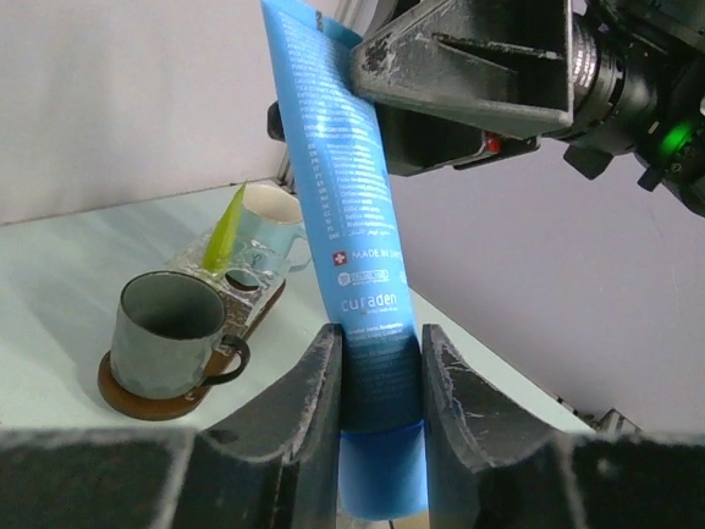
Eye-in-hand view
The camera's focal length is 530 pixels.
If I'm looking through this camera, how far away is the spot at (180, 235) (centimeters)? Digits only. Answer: 76
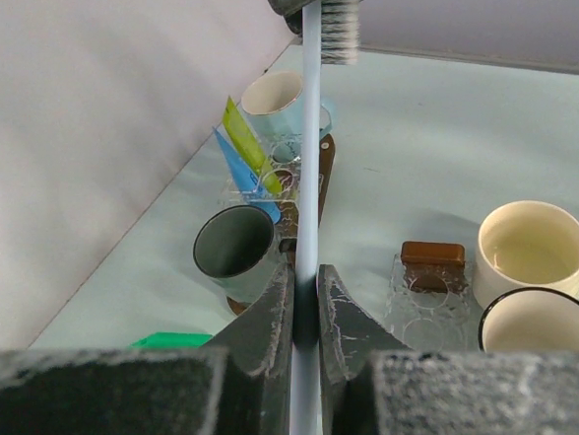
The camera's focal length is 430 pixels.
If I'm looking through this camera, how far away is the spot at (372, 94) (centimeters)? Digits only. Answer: 68
